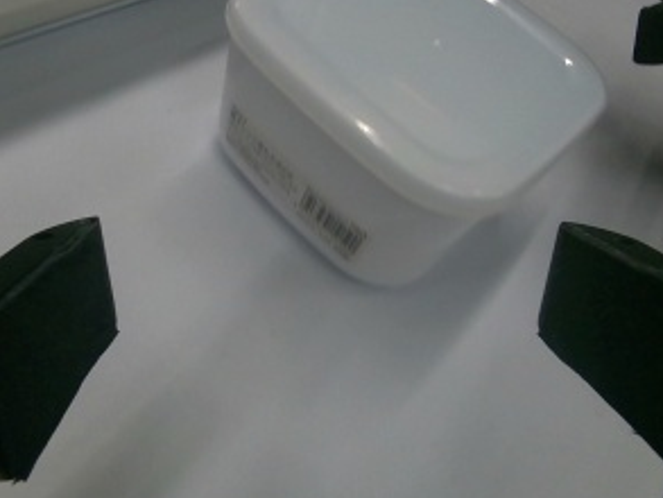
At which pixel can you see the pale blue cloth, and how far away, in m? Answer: I can't answer that: there isn't a pale blue cloth in the photo.
Point to the barcode label, then give the depth in m. Answer: (329,213), 0.169 metres
